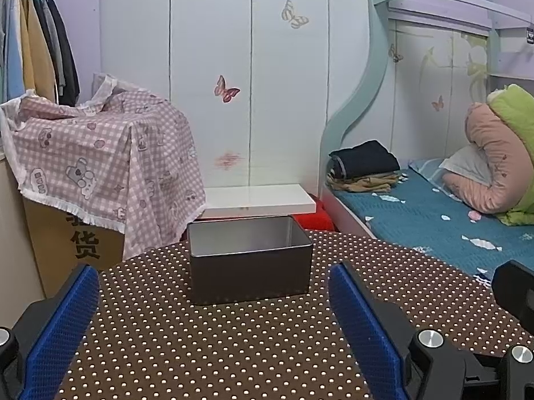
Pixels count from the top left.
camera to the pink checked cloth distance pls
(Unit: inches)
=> About 39.3in.
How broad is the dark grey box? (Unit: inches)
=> 5.6in
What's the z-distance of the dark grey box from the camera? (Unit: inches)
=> The depth is 15.3in.
